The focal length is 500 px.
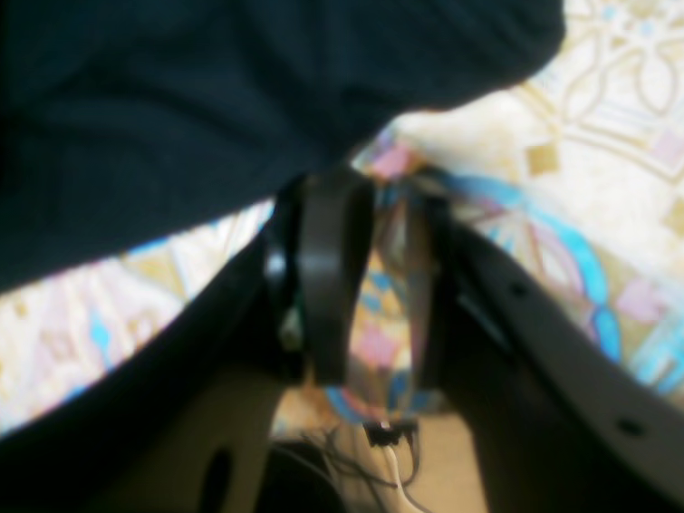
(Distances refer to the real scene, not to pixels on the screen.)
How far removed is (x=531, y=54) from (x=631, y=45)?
0.83 inches

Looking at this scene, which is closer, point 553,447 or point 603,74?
point 553,447

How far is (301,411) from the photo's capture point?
6.44 inches

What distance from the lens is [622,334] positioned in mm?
120

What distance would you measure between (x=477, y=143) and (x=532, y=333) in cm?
6.5

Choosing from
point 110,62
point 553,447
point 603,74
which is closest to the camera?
point 553,447

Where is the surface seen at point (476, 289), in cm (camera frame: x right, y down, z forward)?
(2.2, 0.5, 8.1)

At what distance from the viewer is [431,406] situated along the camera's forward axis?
5.77 inches

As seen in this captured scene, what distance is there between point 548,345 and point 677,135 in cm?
7.1

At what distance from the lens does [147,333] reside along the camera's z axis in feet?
0.58

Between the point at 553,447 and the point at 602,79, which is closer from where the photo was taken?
the point at 553,447

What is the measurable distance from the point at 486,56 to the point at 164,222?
10.8 cm

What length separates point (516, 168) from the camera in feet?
0.39

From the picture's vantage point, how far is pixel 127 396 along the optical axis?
0.06 m

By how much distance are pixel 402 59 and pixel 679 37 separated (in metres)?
0.06

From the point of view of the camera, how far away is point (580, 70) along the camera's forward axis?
4.29 inches

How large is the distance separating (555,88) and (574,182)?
0.074 feet

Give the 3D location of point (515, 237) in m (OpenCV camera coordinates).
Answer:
(0.044, -0.005, 0.124)

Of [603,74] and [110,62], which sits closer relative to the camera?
[603,74]

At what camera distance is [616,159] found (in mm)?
111

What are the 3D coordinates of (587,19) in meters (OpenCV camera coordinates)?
(0.055, -0.053, 0.106)

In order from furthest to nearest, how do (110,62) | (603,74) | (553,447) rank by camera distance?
(110,62) → (603,74) → (553,447)

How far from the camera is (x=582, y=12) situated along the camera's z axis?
106 mm
